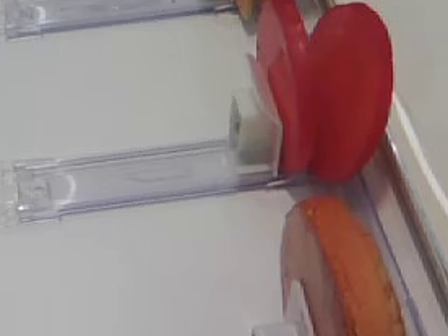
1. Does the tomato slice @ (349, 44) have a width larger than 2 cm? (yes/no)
Yes.
